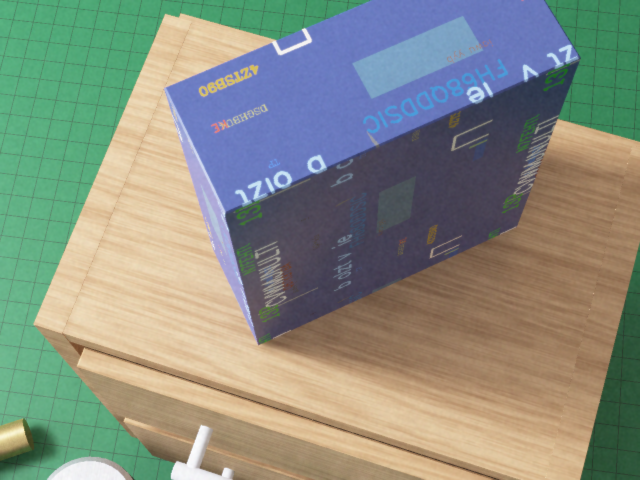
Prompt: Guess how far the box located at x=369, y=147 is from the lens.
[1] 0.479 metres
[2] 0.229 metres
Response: 1

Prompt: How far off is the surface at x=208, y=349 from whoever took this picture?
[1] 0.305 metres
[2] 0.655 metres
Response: 2

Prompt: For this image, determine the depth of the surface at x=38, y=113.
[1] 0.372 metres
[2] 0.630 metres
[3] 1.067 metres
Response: 3

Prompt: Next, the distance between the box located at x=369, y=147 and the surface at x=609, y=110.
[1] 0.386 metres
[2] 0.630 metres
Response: 2

